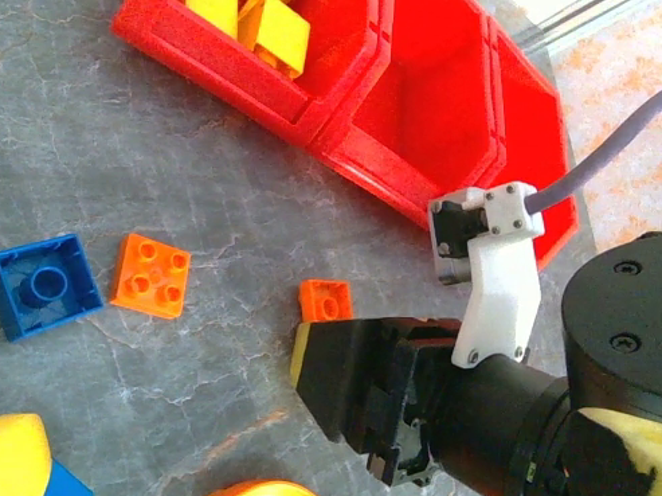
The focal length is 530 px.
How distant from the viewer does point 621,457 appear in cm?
7.8

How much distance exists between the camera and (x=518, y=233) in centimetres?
21.9

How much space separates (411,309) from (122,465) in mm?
225

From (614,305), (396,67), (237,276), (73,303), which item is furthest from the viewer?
(396,67)

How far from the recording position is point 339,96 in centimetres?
29.1

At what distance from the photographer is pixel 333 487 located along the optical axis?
0.946ft

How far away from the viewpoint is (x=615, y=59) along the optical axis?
768 mm

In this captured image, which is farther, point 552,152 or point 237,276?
point 552,152

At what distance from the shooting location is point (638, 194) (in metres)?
0.717

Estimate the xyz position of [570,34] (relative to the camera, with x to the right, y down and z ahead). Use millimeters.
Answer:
(356, -319, 804)

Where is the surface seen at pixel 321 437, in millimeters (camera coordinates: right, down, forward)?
(-5, 104, 292)

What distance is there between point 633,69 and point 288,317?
0.692m

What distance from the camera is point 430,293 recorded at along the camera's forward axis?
40.1cm

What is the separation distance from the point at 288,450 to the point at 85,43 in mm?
229

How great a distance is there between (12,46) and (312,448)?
0.245m

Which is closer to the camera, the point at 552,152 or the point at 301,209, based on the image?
the point at 301,209

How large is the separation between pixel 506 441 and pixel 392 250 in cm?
19.8

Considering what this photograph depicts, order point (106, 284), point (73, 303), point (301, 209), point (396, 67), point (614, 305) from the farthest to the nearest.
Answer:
point (396, 67) → point (301, 209) → point (106, 284) → point (73, 303) → point (614, 305)

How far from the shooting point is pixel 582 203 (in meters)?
0.705

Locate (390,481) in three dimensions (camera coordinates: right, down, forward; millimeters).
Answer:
(23, 93, 212)

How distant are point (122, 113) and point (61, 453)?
0.158m

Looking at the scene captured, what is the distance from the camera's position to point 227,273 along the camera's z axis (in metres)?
0.275
